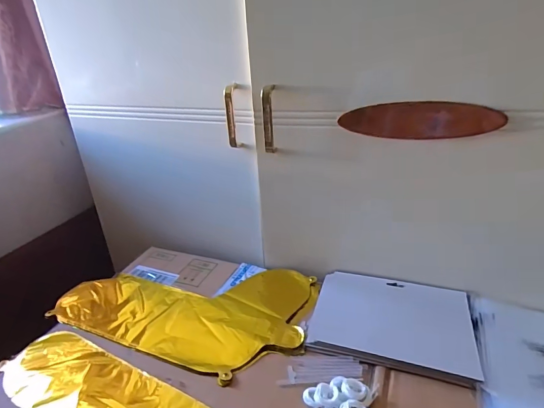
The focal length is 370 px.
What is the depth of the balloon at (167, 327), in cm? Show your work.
Edges: (46, 313), (313, 306)
Real size ≈ 43.6 cm
Apparent size = sqrt((313 - 46)^2 + (313 - 306)^2) = 267 px
Depth = focal length * real size / apparent size = 370 * 43.6 / 267 = 60.4 cm
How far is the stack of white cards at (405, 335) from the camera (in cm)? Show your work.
Edges: (307, 322), (480, 364)
Real size ≈ 25.5 cm
Apparent size = sqrt((480 - 307)^2 + (364 - 322)^2) = 178 px
Depth = focal length * real size / apparent size = 370 * 25.5 / 178 = 53.0 cm
